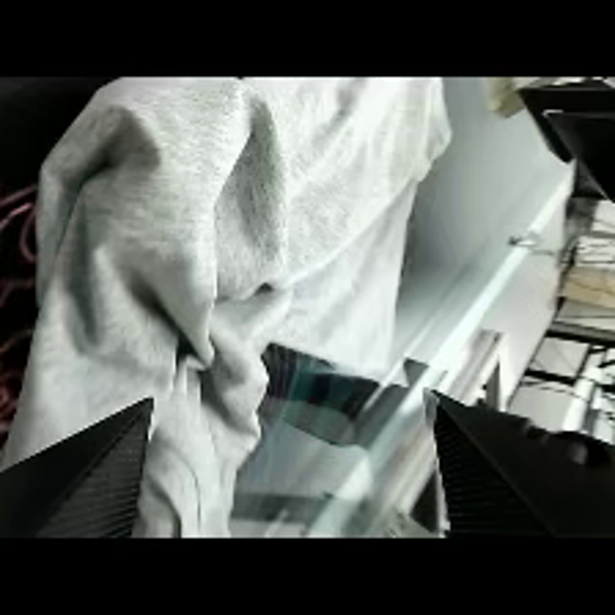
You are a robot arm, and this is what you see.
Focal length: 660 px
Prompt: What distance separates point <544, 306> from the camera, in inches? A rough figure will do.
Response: Around 45 in.

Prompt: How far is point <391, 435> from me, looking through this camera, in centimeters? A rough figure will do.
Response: About 65 cm.

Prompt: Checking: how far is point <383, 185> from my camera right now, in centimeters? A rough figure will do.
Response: It's roughly 55 cm from the lens.

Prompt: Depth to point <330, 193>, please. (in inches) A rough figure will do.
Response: Close to 19 in.

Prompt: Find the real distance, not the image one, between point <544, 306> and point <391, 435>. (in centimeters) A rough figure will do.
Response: approx 60 cm

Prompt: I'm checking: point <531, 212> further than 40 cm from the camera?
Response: Yes

